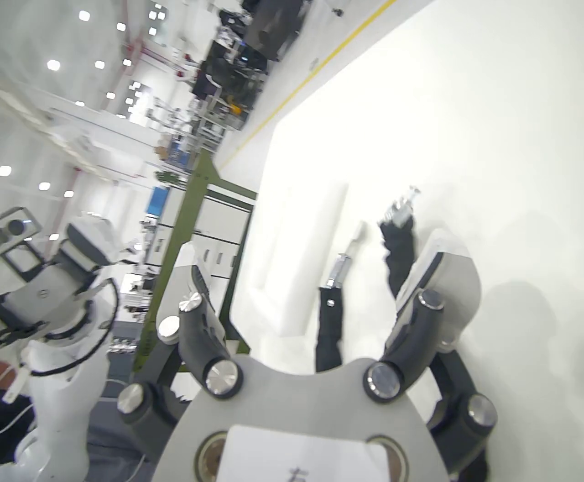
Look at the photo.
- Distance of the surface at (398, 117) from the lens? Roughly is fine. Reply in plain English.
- About 279 mm from the camera.
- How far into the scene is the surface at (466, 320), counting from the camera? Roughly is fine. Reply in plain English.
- The camera is 80 mm from the surface at (466, 320).
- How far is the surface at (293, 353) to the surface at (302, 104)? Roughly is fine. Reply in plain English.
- I get 546 mm.
